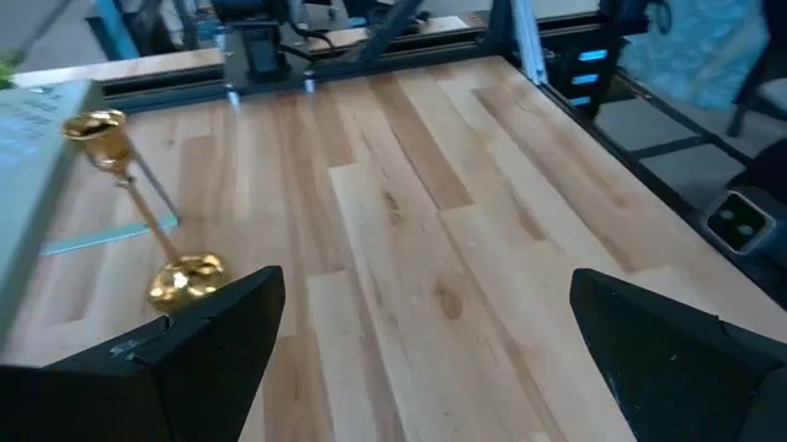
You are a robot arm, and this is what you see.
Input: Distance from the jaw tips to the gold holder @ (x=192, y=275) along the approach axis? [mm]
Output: The gold holder @ (x=192, y=275): 204 millimetres.
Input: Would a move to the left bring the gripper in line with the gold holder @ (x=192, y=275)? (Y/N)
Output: Y
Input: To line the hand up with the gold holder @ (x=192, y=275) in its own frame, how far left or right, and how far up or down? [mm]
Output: Move 184 millimetres left and 100 millimetres down.
